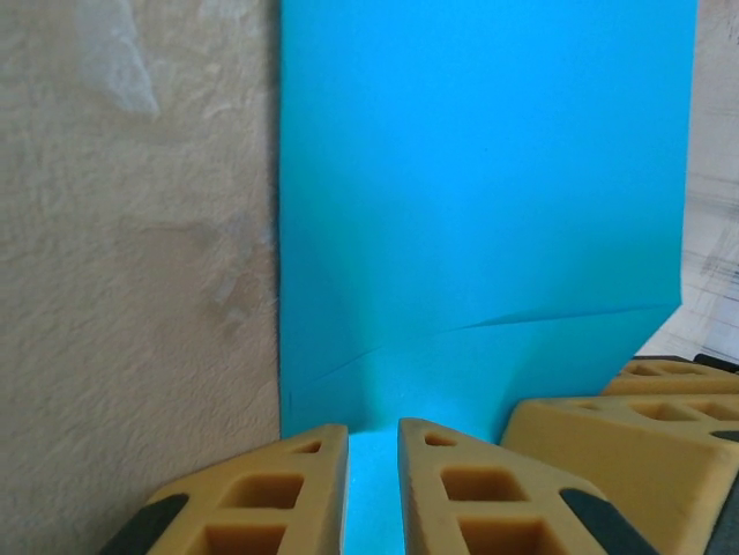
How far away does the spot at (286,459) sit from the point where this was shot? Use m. 0.074m
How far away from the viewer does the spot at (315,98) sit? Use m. 0.062m
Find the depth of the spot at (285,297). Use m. 0.071m
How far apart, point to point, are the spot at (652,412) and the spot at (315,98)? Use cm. 9.6cm
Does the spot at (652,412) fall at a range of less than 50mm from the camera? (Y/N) N
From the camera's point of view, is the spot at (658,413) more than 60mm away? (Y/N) Y
